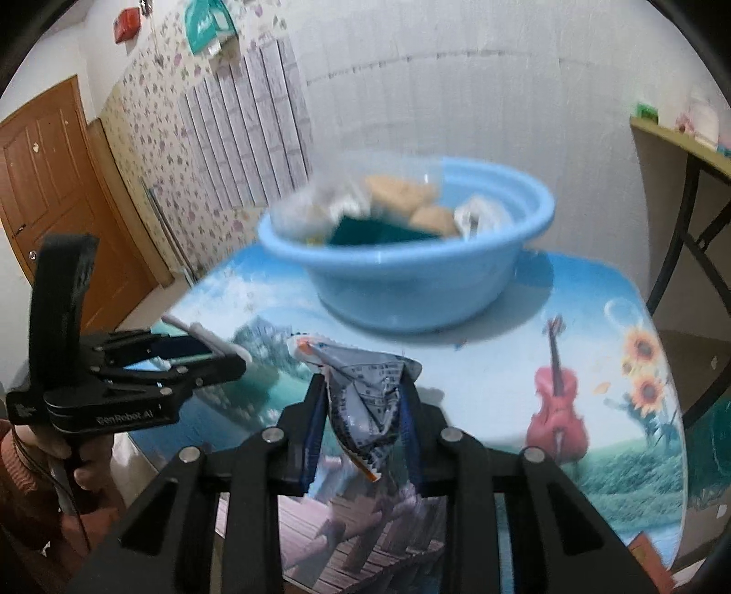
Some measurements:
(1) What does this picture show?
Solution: Black gripper jaws hold a crumpled silver wrapper over a colorfully printed table with a blue tub on it, while another gripper device is held at the left.
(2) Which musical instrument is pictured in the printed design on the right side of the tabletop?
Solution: A red violin or cello
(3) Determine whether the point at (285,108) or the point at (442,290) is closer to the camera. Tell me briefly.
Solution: The point at (442,290), it seems.
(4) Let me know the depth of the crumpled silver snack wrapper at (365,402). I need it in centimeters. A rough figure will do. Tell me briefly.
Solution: I'd say 11 centimeters.
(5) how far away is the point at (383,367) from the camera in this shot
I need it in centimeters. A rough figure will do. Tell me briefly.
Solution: That's 12 centimeters.
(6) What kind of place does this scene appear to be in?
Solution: Indoors, in a room with white walls
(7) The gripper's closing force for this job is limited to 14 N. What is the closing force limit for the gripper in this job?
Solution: The gripper's closing force is limited to 14 N.
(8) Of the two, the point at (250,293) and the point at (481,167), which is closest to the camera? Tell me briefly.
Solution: The point at (481,167) is closer to the camera.
